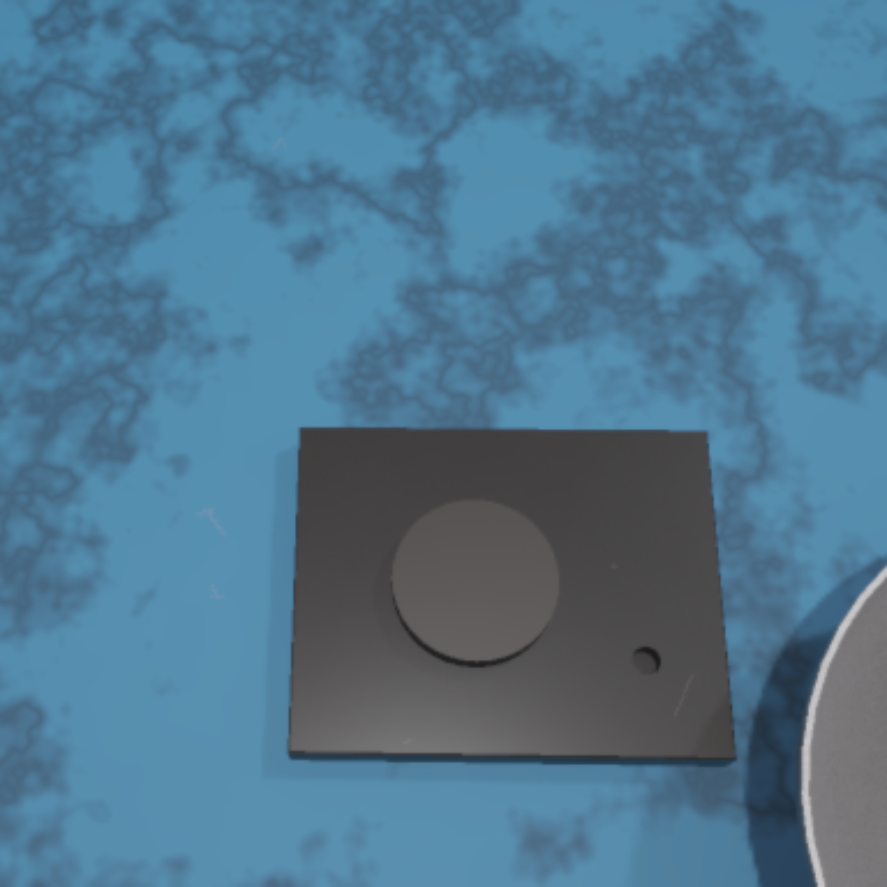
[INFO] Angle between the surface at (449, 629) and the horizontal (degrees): 0
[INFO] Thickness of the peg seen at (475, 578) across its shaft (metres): 0.04
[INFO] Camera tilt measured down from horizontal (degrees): 68
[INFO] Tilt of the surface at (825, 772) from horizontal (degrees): 47
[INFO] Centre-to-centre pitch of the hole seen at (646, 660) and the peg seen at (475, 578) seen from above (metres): 0.04
